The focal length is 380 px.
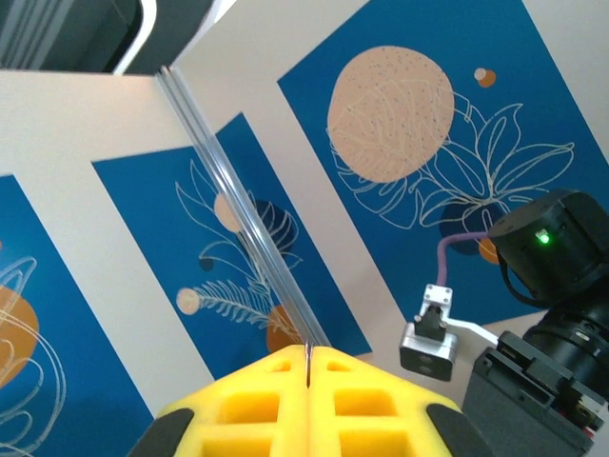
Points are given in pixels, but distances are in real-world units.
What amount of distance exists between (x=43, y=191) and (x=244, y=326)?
43.7 cm

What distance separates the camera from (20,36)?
6.243 feet

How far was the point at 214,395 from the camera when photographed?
6.9 centimetres

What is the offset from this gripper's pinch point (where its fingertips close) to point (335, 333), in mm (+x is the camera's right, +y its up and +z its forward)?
(70, -215, 792)

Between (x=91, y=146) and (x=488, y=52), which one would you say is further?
(x=91, y=146)

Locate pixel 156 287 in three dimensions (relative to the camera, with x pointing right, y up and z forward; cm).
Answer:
(-26.8, -10.7, 67.4)

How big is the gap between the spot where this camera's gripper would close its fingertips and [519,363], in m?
0.200

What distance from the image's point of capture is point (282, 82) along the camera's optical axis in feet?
2.519

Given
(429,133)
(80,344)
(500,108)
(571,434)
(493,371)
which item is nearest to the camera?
(571,434)

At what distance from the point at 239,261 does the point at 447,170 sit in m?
0.476

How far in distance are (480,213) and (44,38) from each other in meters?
2.401

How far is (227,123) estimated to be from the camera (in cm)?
86.3

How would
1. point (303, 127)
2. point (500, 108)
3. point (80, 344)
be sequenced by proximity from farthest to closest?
point (303, 127)
point (500, 108)
point (80, 344)

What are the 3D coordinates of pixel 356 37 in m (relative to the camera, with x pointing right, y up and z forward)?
(0.092, 0.343, 0.671)

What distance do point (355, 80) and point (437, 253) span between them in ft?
1.178

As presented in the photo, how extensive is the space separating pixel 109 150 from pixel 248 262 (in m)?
0.367

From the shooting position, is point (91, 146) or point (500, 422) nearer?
point (500, 422)

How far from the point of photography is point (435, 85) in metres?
0.627

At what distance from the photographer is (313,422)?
0.204 feet

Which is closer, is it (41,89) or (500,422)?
(500,422)

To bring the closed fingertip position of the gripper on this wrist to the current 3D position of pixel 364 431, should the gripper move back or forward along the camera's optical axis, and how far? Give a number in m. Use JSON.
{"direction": "back", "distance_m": 0.035}

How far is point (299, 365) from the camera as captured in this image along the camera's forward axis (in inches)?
3.16

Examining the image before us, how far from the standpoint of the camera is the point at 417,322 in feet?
0.929

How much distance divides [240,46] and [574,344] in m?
0.784

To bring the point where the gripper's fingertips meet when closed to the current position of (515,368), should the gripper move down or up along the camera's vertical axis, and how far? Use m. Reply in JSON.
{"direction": "down", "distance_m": 0.050}

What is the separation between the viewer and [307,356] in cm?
8.4

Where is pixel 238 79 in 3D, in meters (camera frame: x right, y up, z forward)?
(-0.146, 0.325, 0.817)
